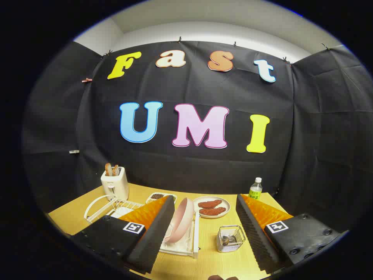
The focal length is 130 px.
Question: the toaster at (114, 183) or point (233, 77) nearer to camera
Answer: The toaster at (114, 183).

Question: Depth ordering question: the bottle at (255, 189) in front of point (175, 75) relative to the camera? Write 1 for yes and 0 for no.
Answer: 1

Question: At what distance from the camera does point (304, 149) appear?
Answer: Around 67 centimetres.

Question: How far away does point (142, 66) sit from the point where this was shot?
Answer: Around 82 centimetres.

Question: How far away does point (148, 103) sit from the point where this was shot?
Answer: Around 82 centimetres.

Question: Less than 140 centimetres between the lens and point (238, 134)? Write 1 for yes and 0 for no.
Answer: 1

